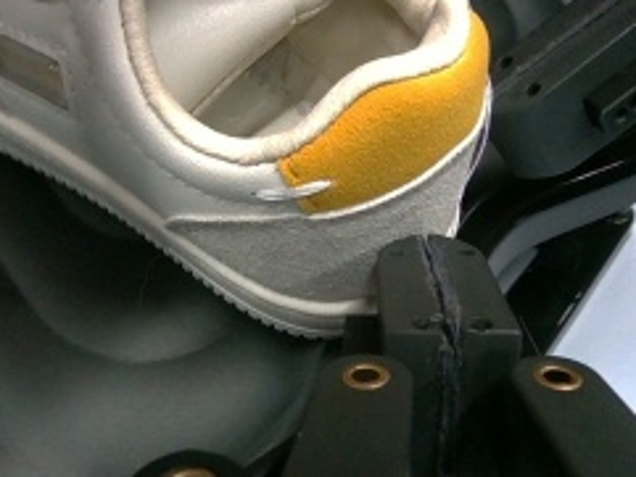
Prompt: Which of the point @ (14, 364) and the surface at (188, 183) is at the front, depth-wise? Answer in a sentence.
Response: The surface at (188, 183) sits closer.

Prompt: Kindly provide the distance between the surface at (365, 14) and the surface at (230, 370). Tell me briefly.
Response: About 0.091 meters.

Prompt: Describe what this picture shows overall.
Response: A white shoe with a yellow patch at the heel and a grey panel below it fills much of the upper part of the view. A black gripper with its jaws together is at the bottom, by the heel. Dark, smooth surfaces and other black parts are in the background.

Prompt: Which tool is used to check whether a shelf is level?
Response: A spirit level

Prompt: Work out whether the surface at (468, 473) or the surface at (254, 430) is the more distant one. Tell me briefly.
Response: The surface at (254, 430), by depth.

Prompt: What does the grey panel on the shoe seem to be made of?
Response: Suede or a similar fabric

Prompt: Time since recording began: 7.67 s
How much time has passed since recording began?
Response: 7.67 seconds have passed since recording began.

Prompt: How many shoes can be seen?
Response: One

